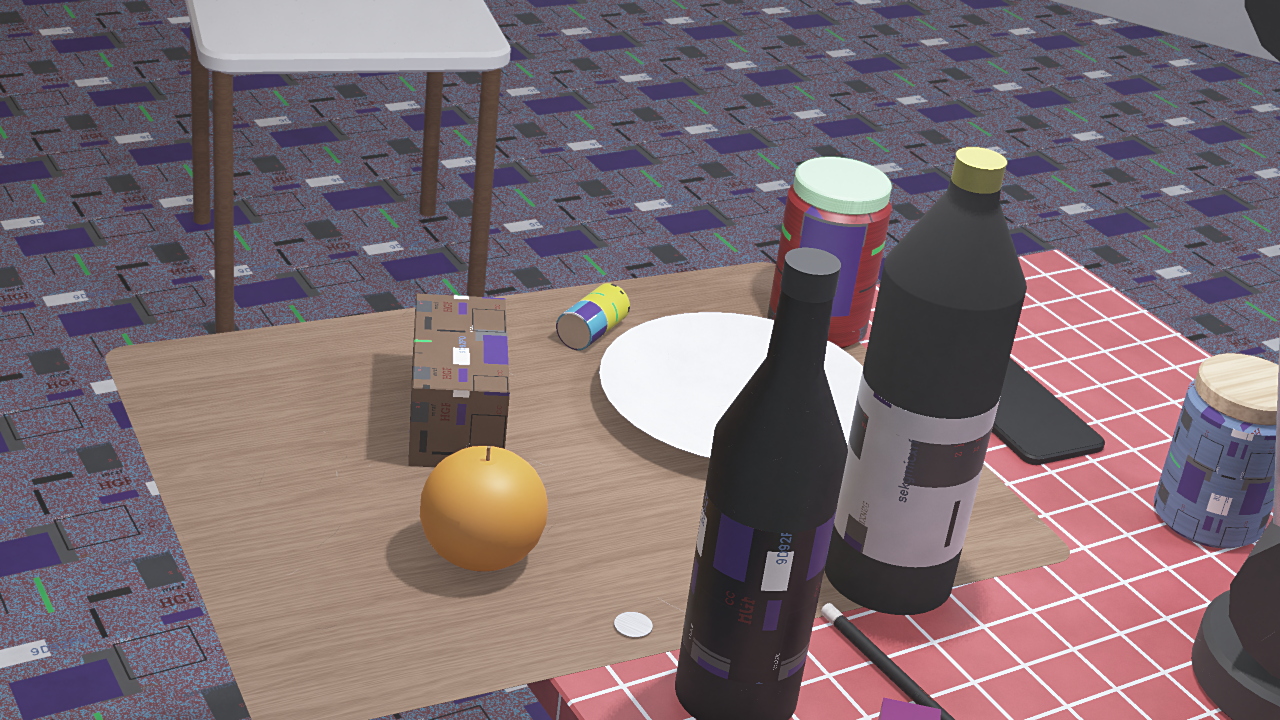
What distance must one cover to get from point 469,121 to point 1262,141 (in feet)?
5.484

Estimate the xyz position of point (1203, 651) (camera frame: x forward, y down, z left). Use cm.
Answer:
(117.7, 18.6, -36.0)

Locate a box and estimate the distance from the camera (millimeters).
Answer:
(458,376), 1279 millimeters

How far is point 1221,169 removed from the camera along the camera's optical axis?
3.719 meters

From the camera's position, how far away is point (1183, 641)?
1.222m

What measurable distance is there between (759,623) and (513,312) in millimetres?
510

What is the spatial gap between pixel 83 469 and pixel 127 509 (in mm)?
110

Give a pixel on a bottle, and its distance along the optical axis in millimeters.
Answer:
(928, 397), 1126 millimeters

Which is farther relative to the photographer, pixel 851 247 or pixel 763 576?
pixel 851 247

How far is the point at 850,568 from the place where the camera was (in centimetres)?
121.1

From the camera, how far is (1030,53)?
13.676 ft

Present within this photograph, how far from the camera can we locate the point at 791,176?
3467mm

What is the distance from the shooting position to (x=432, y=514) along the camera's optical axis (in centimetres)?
117.0

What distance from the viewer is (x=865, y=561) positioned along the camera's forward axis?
1.200 metres

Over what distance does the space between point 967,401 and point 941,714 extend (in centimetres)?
19.1

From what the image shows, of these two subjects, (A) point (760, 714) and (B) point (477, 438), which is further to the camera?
(B) point (477, 438)

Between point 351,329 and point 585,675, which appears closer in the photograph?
point 585,675

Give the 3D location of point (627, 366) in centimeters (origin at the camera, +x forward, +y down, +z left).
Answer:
(141.5, 0.5, 1.0)

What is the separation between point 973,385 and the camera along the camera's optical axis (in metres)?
1.123
